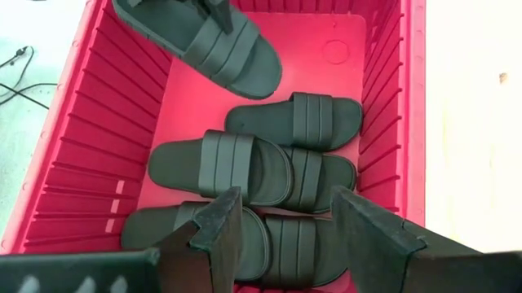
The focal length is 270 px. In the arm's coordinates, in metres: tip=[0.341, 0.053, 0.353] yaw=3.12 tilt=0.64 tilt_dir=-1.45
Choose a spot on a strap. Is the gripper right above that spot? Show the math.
Strap: at (312, 105)
Going straight down, the gripper lands at: (292, 217)
Gap right in the picture ~ 0.039 m
Gap up in the picture ~ 0.178 m
Picture right, in the arm's axes = (cos(yaw), sin(yaw)) = (cos(3.12), sin(3.12)) = (-1.000, 0.022)
Picture up, in the arm's axes = (-sin(yaw), cos(yaw)) = (-0.022, -1.000)
Move = gap right * picture right + gap up * picture up = 0.039 * (-1.000, 0.022) + 0.178 * (-0.022, -1.000) = (-0.043, -0.177) m
New position = tip + move = (0.341, 0.053) + (-0.043, -0.177) = (0.298, -0.124) m
Distance to move = sqrt((-0.043)**2 + (-0.177)**2) = 0.182 m
Lined up (within 0.02 m)? 0.182 >= 0.02, so no
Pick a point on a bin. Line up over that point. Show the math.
Bin: at (134, 102)
Going straight down, the gripper lands at: (292, 217)
Gap right in the picture ~ -0.260 m
Gap up in the picture ~ 0.191 m
Picture right, in the arm's axes = (cos(yaw), sin(yaw)) = (cos(3.12), sin(3.12)) = (-1.000, 0.022)
Picture up, in the arm's axes = (-sin(yaw), cos(yaw)) = (-0.022, -1.000)
Move = gap right * picture right + gap up * picture up = -0.260 * (-1.000, 0.022) + 0.191 * (-0.022, -1.000) = (0.256, -0.197) m
New position = tip + move = (0.341, 0.053) + (0.256, -0.197) = (0.597, -0.144) m
Distance to move = sqrt(0.256**2 + (-0.197)**2) = 0.323 m
Lined up before moving (within 0.02 m)? 0.323 >= 0.02, so no
